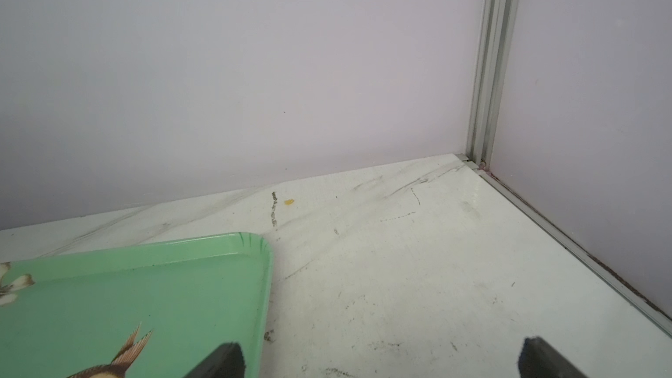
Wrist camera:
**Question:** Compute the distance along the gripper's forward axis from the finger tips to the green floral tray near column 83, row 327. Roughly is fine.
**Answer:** I'd say 0.09 meters.

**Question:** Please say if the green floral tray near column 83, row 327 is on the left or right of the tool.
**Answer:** Hmm, left.

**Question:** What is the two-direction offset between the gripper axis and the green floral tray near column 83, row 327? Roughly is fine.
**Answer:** You'd move 0.22 meters to the left and 0.10 meters down.

